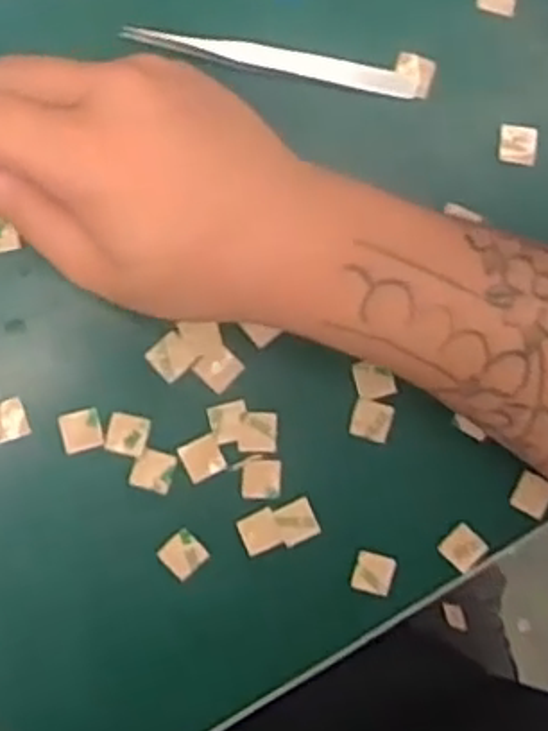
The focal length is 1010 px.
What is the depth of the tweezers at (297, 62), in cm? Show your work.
Opposite edges: (121, 36), (435, 66)
Physical size parallel to the image plane ≈ 12.5 cm
Size in the image = √((435 - 121)² + (66 - 36)²) = 315 px
Depth = focal length · physical size / size in the image = 1010 · 12.5 / 315 = 40.1 cm
